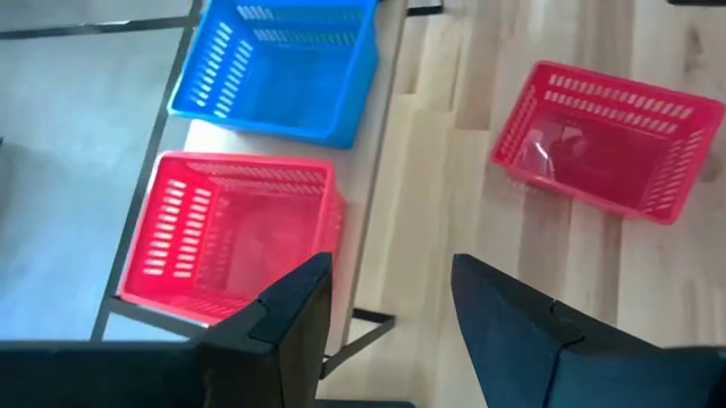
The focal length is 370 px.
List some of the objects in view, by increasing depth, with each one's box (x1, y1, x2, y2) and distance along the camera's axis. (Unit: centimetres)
red plastic basket: [120, 153, 345, 324], 31.8 cm
blue plastic basket: [169, 0, 378, 148], 33.4 cm
red plastic basket: [492, 61, 724, 224], 36.3 cm

